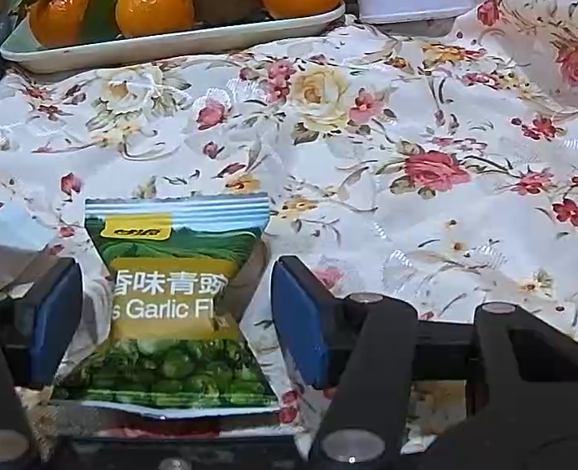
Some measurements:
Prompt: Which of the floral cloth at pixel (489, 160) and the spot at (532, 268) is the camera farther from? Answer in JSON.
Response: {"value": "floral cloth at pixel (489, 160)"}

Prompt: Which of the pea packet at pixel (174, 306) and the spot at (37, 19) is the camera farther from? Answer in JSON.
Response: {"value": "spot at (37, 19)"}

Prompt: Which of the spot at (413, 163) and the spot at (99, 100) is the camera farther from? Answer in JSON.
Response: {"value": "spot at (99, 100)"}

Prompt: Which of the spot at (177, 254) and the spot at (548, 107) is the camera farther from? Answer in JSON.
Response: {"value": "spot at (548, 107)"}

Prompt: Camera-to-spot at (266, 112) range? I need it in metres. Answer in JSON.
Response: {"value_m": 0.244}

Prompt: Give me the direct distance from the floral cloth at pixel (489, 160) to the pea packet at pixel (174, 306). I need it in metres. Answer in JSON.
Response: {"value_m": 0.134}

